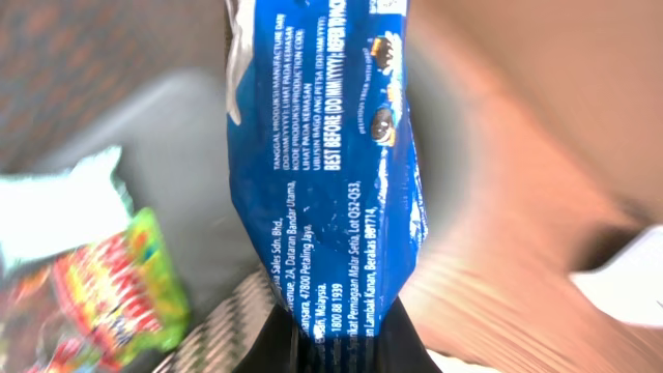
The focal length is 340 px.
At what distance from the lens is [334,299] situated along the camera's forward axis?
6.7cm

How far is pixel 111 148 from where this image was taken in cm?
38.0

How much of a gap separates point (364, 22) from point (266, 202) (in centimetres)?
4.1

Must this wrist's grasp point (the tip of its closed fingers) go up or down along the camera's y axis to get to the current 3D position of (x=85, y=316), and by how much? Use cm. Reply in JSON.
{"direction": "down", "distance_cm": 9.4}

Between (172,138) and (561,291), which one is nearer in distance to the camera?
(172,138)

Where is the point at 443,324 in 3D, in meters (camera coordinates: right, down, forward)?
(0.148, 0.183, 0.448)

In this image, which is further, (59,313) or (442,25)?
(442,25)

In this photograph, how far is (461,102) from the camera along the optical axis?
50.4cm

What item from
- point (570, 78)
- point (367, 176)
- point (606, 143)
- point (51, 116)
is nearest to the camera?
point (367, 176)

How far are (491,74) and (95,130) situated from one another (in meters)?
0.55

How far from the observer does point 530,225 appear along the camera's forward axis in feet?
1.64

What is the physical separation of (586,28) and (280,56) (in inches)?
18.99

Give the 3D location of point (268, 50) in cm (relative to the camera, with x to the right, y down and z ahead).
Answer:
(-1.4, -2.9, 7.0)

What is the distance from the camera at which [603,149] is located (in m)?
0.50

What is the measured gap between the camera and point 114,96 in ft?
1.27

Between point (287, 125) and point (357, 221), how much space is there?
24 mm

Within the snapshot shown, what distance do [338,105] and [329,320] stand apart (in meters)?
0.04

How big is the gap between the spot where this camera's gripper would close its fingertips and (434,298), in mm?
398

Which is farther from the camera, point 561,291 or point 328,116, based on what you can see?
point 561,291

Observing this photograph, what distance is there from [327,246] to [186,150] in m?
0.38

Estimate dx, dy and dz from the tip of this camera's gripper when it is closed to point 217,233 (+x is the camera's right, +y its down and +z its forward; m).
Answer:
(-0.134, 0.019, 0.293)

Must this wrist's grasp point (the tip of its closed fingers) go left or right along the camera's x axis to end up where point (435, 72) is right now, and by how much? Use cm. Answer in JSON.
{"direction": "right", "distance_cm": 15.4}

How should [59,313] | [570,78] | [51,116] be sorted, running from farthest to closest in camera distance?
[570,78], [51,116], [59,313]

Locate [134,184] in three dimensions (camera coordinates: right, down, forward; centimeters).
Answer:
(-22.6, -0.4, 37.9)

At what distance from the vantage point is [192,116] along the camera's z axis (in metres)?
0.41

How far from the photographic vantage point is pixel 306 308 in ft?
0.22

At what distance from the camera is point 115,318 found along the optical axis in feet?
1.09
